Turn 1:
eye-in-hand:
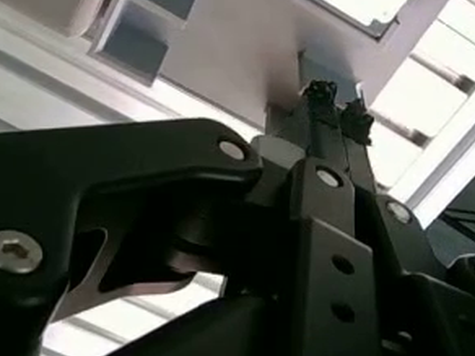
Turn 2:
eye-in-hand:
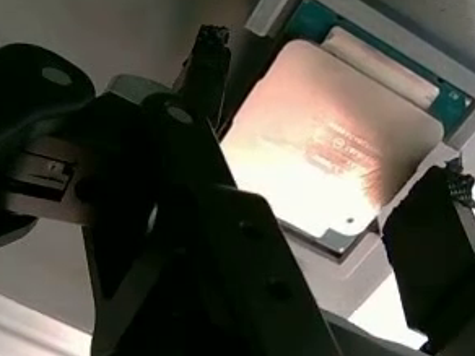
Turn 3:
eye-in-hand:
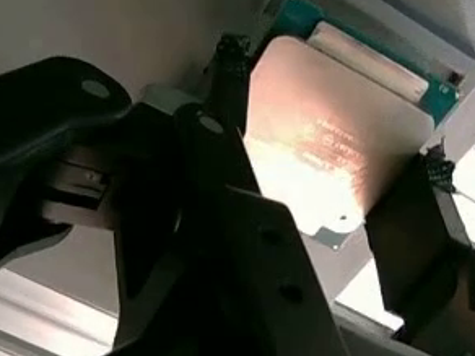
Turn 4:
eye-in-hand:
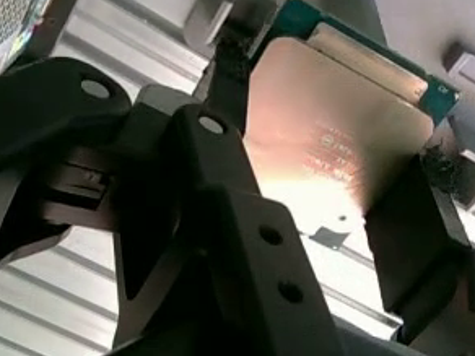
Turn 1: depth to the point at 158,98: 36.0 cm
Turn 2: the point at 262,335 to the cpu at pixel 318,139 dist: 8.1 cm
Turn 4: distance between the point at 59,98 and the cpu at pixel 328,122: 6.2 cm
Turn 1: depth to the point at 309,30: 32.4 cm
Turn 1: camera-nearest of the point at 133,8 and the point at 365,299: The point at 365,299
